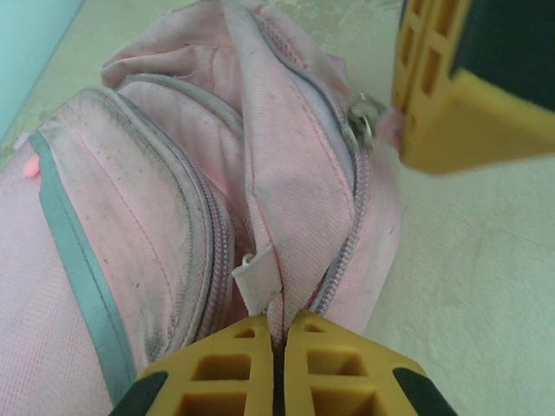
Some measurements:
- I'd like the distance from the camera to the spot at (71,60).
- 0.432 meters
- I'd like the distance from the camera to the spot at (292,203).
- 0.096 meters
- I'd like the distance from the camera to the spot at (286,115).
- 0.106 meters
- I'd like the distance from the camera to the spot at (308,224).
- 0.095 meters
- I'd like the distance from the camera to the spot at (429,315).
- 0.179 meters
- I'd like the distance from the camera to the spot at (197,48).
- 0.191 meters
